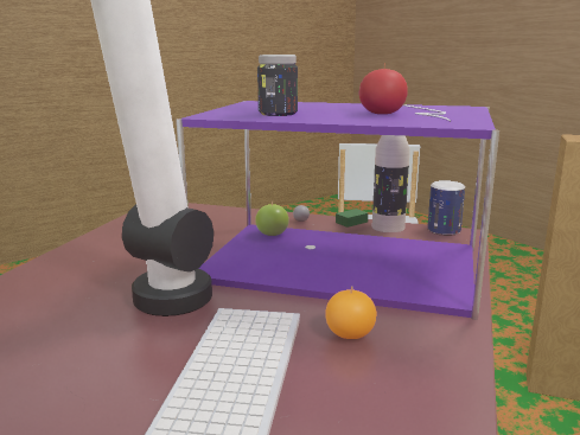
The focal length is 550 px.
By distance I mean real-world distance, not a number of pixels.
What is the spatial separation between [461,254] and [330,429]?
1.909ft

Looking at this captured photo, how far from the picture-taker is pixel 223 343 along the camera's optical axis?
0.76 metres

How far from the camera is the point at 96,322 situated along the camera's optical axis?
85.0cm

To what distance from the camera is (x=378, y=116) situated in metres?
0.92

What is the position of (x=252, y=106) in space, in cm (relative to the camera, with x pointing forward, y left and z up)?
(108.7, 7.5, 22.0)

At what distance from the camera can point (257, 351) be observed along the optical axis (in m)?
0.74

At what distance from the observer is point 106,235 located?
1240mm

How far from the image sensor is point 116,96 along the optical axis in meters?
0.77

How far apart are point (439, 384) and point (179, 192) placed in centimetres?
46.3

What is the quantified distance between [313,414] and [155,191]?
0.40 meters

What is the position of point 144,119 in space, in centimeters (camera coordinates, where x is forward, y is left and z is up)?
(77.6, 20.6, 13.9)

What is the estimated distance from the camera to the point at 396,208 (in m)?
1.24

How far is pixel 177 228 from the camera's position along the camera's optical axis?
0.83 metres
